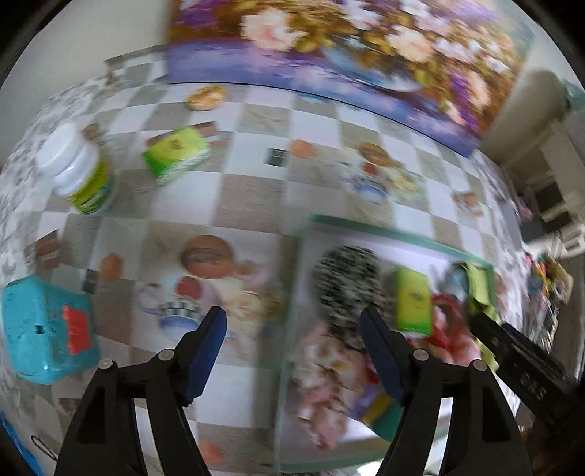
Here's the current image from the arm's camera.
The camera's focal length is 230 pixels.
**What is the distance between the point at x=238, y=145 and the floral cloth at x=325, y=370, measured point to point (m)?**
0.237 m

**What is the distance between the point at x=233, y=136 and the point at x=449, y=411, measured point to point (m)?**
0.446 m

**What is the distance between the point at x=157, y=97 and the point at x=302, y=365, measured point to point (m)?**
0.386 m

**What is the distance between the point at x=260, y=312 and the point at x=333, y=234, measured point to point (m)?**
0.098 m

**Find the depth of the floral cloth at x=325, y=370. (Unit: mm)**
149 mm

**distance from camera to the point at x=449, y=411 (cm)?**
18.4 cm

